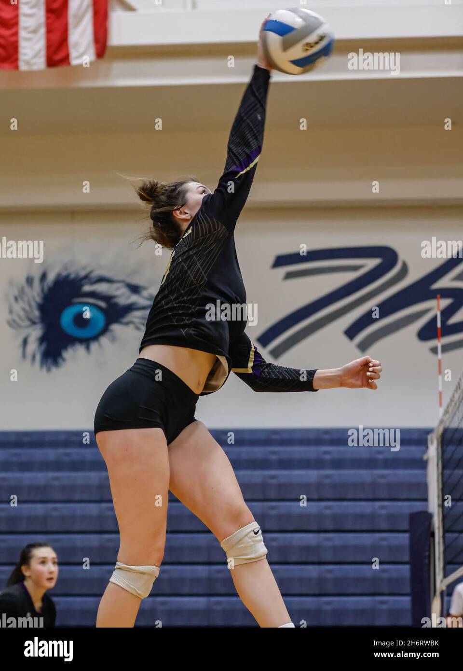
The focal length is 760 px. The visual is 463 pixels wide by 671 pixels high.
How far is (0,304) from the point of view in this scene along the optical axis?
817 cm

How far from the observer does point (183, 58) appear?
718 centimetres

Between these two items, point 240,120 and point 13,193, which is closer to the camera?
point 240,120

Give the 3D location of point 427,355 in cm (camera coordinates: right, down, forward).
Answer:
(202, 20, 791)

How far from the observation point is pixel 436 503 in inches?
213

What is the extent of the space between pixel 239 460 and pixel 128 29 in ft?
13.6

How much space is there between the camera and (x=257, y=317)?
8.01 metres

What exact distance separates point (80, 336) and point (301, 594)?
11.2ft

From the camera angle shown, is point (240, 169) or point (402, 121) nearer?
point (240, 169)

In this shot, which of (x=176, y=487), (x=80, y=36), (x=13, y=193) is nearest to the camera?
(x=176, y=487)

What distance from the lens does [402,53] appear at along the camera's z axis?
7.05 meters

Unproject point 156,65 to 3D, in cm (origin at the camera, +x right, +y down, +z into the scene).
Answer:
(-70, -254, 718)

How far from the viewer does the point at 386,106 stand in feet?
25.0

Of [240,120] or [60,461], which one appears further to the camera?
[60,461]

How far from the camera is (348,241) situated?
8.09 m

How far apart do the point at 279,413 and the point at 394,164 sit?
9.41 ft

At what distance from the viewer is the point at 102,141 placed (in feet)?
27.0

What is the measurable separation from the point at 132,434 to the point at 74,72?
18.3ft

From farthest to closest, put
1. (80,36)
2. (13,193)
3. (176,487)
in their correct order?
(13,193), (80,36), (176,487)

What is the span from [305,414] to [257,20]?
3.82 metres

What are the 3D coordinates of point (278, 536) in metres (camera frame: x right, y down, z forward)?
(0.44, 1.86, 7.08)

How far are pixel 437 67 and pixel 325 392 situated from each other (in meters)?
3.29

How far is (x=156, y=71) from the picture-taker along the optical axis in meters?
7.19
